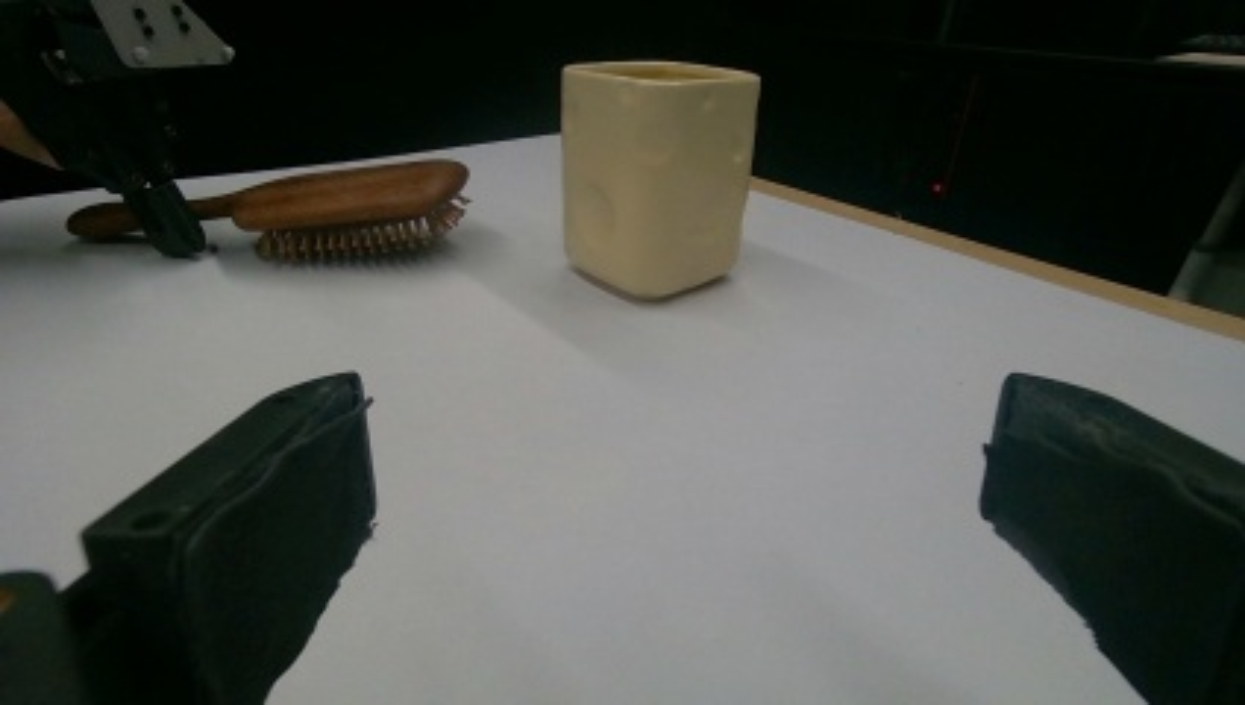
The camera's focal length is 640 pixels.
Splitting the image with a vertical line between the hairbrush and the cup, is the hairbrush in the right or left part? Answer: Left
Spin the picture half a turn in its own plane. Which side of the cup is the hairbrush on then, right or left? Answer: Right
